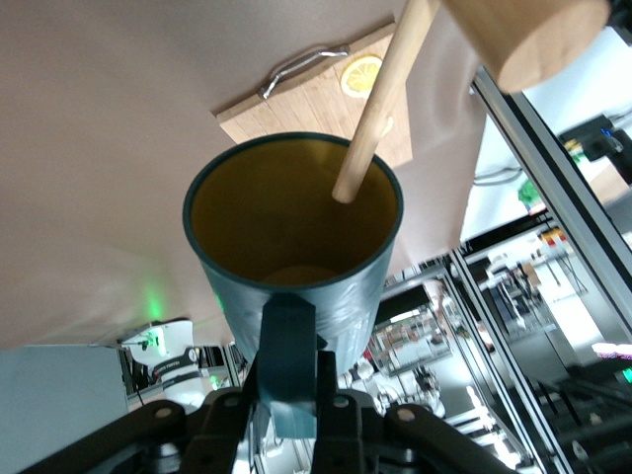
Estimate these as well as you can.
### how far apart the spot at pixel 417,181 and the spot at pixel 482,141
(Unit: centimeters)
15.6 centimeters

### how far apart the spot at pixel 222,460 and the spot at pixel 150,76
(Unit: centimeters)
40.2 centimeters

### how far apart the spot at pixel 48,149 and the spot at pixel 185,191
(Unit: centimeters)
19.3 centimeters

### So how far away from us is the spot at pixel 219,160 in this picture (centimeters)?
15.5 centimeters

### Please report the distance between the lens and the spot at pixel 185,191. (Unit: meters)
0.590 meters

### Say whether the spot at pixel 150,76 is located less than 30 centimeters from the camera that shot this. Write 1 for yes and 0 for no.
0

